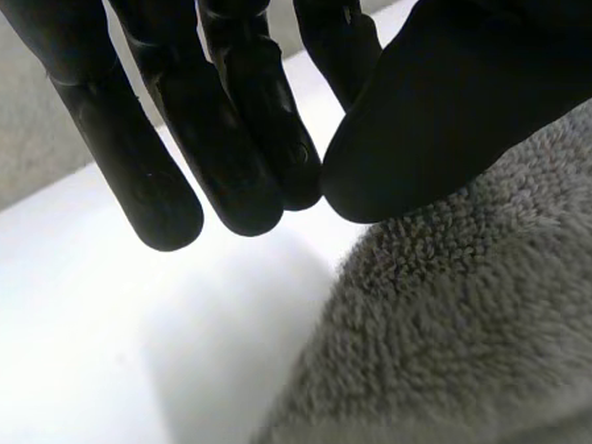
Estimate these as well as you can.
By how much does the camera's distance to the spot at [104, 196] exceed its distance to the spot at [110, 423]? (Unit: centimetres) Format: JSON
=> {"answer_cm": 21.5}
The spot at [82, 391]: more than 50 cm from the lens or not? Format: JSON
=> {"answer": false}
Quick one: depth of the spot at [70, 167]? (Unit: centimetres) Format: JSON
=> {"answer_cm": 57.3}
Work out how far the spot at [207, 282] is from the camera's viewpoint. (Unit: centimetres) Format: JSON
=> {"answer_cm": 34.6}
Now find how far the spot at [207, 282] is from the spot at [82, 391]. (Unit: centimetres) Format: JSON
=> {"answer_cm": 10.0}
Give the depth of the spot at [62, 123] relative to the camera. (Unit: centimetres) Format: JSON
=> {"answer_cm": 55.5}
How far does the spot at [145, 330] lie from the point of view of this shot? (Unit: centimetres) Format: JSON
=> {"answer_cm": 33.0}
